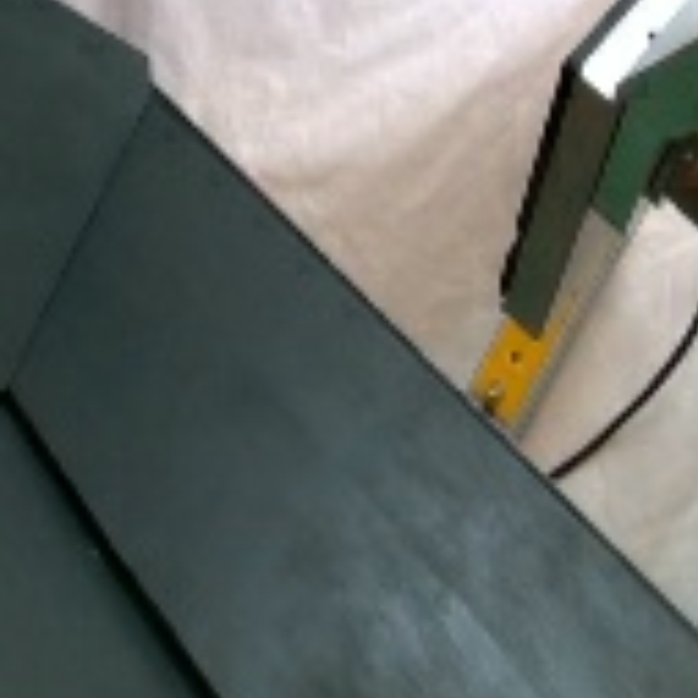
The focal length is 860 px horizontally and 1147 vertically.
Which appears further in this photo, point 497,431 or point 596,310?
point 596,310

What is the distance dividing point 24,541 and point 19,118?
207 mm

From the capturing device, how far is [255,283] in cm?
55.7

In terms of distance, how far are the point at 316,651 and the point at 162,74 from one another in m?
0.435

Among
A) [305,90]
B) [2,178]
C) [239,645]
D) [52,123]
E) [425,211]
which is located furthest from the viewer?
[305,90]

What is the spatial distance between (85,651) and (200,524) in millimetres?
86

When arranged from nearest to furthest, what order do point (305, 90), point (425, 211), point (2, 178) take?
point (2, 178)
point (425, 211)
point (305, 90)

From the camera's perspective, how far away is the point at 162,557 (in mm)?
465

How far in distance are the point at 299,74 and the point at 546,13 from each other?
0.656 ft

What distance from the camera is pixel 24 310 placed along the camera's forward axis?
0.520 m

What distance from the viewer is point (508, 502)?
1.638ft

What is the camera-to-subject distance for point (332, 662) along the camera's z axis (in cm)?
44.7

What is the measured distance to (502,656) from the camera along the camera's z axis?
0.457 m

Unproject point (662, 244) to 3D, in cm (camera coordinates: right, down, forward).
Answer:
(20.8, -5.3, 58.8)

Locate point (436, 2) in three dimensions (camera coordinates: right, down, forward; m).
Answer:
(0.068, -0.202, 0.660)

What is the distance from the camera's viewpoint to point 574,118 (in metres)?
0.111

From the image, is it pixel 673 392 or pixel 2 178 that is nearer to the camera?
pixel 2 178

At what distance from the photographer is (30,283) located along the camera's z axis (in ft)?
1.721

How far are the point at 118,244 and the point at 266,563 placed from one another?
200 millimetres

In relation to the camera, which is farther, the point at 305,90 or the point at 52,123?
the point at 305,90

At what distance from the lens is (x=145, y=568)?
1.514 ft

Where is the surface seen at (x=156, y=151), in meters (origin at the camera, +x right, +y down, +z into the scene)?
(-0.139, -0.107, 0.606)

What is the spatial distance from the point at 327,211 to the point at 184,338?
0.572 ft
